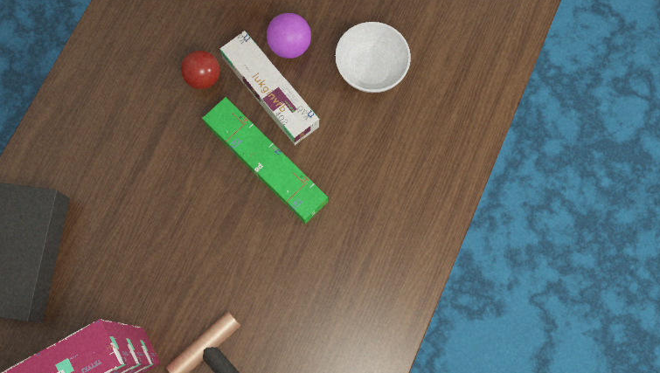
Quick one: depth of the point at 609,358, in cm? -> 162.7
Could you estimate how far the hammer at 214,359 is from the camera, in cm? -> 96.6
Find the distance between the box at 269,87 and the camera. In cm, please. -> 104.7
For this image, determine the depth of the bowl at 372,57. In cm, please. -> 109.9
Out of the point at 315,126 and the point at 124,332, which is closer in? -> point at 124,332
Is the point at 377,84 in excess of 200 cm from the lens? -> No
What's the range from the camera to the point at 238,112, in cm? -> 104.2
